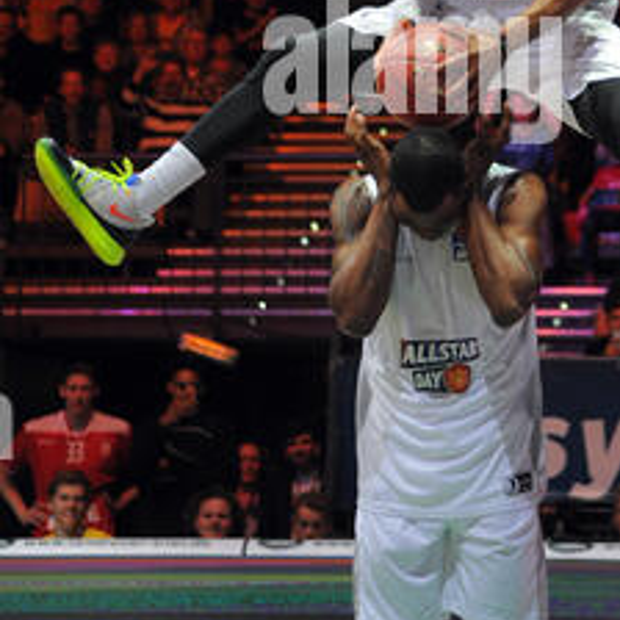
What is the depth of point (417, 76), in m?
6.59
